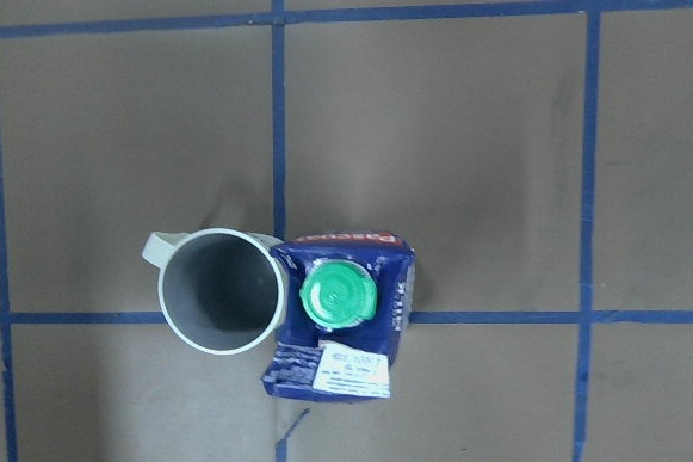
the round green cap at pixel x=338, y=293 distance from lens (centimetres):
25.2
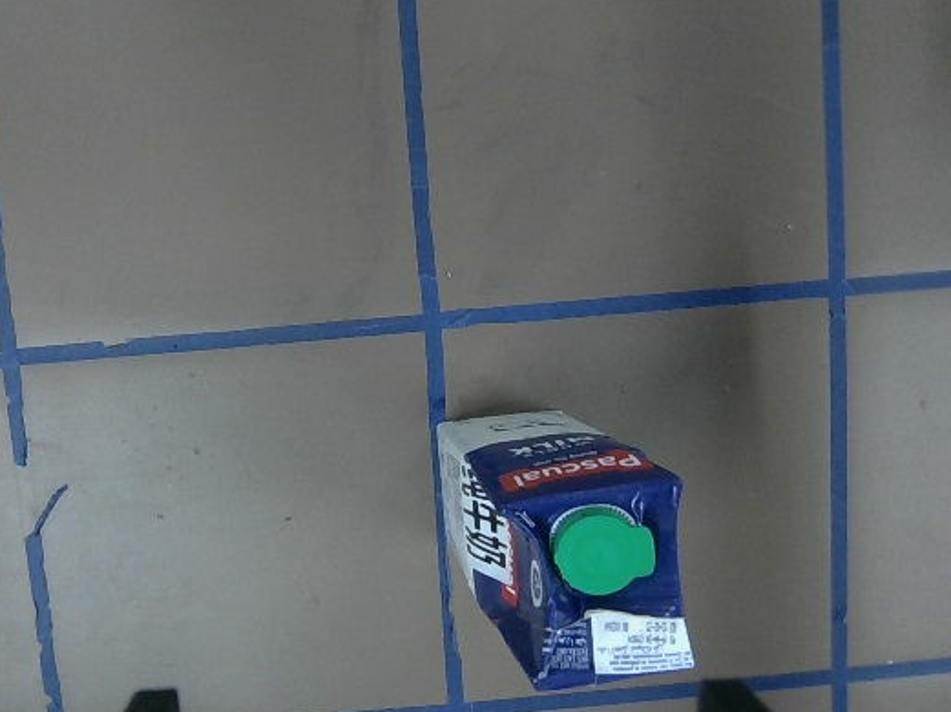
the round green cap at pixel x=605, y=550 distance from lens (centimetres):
30.9
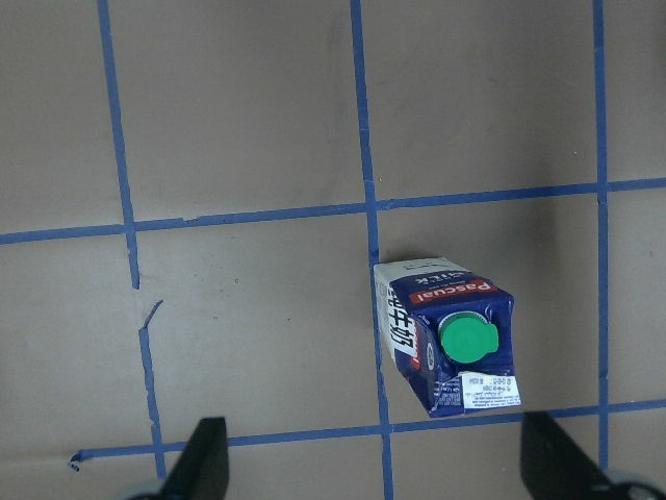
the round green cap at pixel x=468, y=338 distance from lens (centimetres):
30.8
